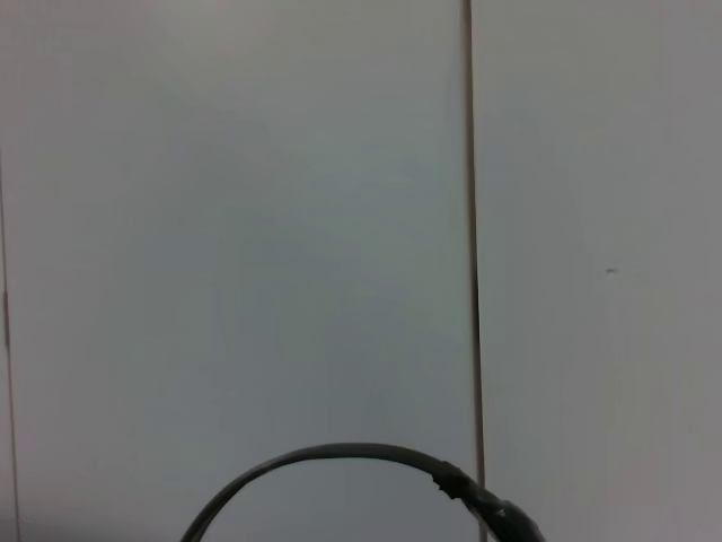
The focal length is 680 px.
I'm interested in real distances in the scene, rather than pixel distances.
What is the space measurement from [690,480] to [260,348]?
0.29 m

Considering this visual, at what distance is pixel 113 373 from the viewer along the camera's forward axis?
1.772 feet

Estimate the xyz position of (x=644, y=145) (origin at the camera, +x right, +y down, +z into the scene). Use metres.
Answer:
(0.160, -0.074, 0.399)

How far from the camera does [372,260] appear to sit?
0.46 meters

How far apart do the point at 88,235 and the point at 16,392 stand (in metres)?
0.15

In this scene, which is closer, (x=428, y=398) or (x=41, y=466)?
(x=428, y=398)

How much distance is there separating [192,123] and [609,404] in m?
0.34

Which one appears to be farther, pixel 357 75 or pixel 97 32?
pixel 97 32

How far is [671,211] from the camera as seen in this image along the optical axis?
39.6cm

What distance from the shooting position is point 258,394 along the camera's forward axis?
0.50 m

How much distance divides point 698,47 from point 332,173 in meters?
0.23

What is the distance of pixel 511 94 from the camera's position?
42.4cm

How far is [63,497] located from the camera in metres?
0.56

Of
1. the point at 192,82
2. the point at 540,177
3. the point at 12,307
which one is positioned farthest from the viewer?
the point at 12,307

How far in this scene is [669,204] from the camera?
396 millimetres

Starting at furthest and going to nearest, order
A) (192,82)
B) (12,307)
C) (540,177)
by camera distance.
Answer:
(12,307)
(192,82)
(540,177)

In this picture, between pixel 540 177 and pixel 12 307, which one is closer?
pixel 540 177

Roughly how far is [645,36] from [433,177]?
5.76 inches

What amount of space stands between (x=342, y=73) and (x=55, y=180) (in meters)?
0.25

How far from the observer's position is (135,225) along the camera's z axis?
1.720 feet

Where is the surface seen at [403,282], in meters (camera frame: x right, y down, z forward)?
(0.023, 0.007, 0.456)

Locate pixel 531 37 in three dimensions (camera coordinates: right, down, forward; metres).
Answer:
(0.099, -0.143, 0.419)

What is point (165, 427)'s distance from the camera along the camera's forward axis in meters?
0.53
